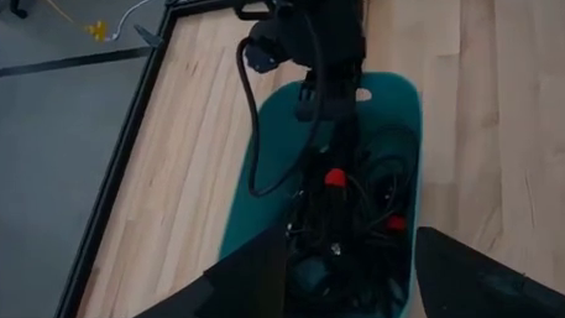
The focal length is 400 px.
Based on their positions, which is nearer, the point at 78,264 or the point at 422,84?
the point at 422,84

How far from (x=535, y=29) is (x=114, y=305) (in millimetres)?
694

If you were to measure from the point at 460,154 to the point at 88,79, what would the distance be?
247.6 centimetres

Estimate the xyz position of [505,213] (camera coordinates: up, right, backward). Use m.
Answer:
(-0.060, 0.248, -0.420)

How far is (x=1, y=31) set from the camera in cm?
321.8

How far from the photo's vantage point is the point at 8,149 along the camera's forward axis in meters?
2.508

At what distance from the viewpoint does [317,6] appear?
306 millimetres

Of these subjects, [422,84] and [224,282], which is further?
[422,84]

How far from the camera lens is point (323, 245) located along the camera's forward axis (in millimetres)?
387

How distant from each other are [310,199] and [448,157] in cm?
18.7

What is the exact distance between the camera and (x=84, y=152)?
2.210 metres

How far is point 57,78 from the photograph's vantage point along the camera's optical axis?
2.634 meters

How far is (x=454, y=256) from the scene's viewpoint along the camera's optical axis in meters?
0.081

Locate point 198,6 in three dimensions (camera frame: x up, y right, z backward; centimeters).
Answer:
(29.2, -15.9, -80.4)

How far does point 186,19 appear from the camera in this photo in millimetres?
822

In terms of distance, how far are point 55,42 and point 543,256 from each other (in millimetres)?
3149

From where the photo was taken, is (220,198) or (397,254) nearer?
(397,254)

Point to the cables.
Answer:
[354, 220]
